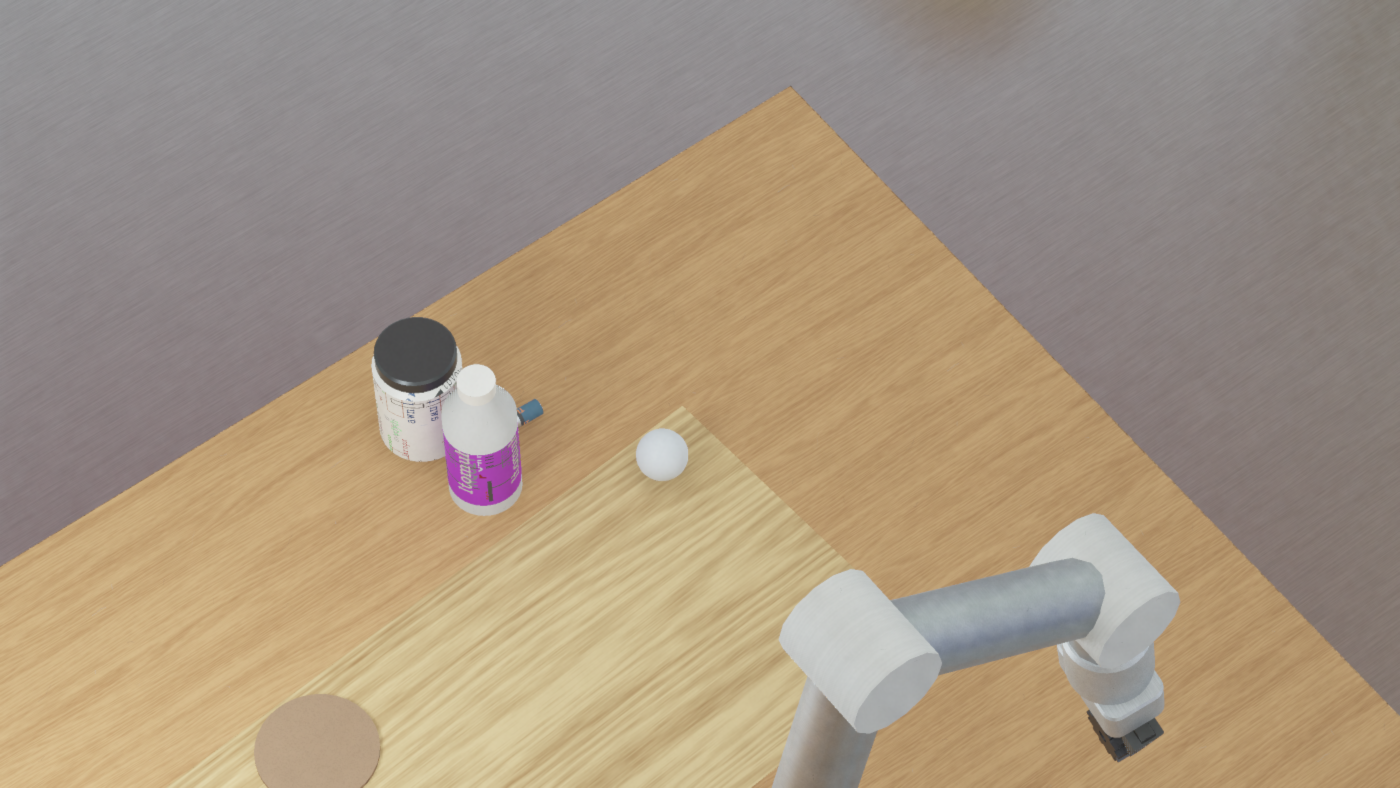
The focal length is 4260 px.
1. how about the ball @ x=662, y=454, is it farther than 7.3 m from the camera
No.
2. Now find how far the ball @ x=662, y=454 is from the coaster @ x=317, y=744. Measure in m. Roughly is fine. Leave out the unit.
0.4
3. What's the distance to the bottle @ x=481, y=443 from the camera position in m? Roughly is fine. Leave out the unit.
3.3
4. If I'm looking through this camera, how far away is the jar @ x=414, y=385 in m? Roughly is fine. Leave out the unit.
3.3
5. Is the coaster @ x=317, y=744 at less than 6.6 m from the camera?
Yes.
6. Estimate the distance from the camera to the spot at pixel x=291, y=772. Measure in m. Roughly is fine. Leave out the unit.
3.3
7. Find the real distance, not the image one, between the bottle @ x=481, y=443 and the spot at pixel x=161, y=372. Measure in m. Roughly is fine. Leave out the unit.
1.2
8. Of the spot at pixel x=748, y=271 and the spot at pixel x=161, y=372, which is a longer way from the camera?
spot at pixel x=161, y=372
